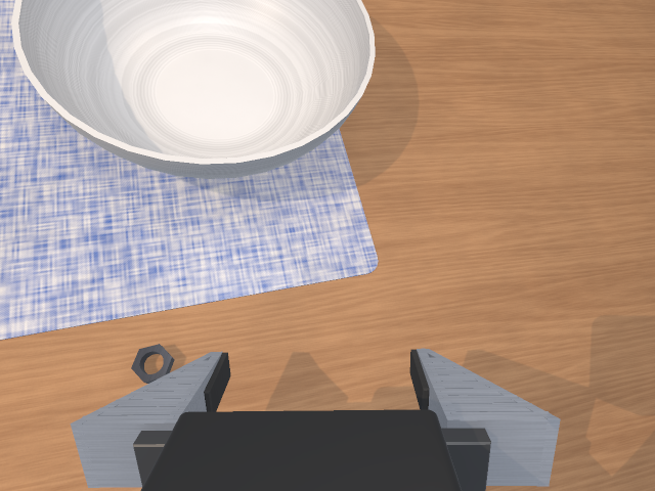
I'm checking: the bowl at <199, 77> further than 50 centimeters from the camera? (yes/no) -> No
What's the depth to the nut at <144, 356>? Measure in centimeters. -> About 19.7 centimeters
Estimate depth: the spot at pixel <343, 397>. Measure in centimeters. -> About 21.2 centimeters
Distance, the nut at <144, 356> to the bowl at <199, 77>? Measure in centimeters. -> About 18.1 centimeters
